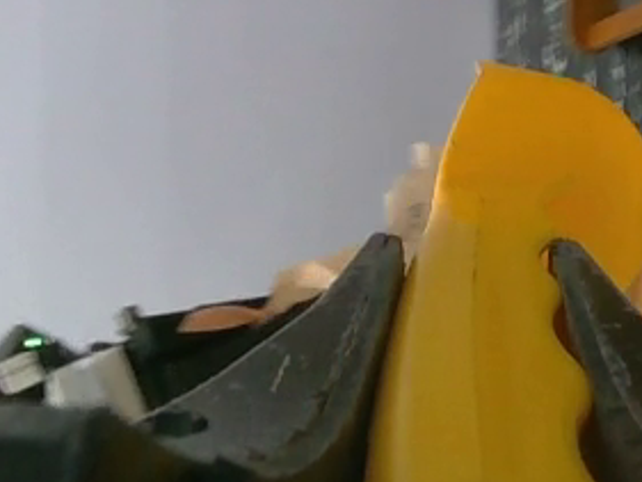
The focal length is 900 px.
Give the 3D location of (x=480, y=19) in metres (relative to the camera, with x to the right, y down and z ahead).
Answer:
(0.204, -0.286, 1.124)

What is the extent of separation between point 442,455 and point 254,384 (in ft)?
0.06

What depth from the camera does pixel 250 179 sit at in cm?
111.8

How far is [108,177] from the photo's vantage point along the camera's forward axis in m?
1.11

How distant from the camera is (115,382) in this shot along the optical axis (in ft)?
1.78

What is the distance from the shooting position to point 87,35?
1.11 metres

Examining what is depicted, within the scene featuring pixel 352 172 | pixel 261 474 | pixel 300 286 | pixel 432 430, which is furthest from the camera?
pixel 352 172

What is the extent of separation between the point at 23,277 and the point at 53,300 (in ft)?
0.14

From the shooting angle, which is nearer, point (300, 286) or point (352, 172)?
point (300, 286)

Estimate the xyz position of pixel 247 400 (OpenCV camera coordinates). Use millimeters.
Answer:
(-6, 14, 85)

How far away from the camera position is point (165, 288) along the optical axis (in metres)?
1.12

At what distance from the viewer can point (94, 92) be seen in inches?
43.64

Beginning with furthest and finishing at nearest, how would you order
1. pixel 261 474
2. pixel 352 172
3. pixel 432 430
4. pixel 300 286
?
pixel 352 172 → pixel 300 286 → pixel 432 430 → pixel 261 474

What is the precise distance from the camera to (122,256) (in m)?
1.11

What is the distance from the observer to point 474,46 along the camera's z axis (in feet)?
3.69

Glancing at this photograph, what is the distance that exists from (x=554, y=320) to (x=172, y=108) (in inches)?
40.83

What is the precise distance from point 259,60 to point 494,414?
41.63 inches

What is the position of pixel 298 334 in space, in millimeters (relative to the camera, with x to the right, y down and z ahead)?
(-2, 10, 103)

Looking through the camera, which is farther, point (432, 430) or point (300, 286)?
point (300, 286)

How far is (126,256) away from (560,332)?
1.04 meters

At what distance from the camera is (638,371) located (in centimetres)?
8.6

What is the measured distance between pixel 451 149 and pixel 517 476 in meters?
0.10

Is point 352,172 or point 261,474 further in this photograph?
point 352,172
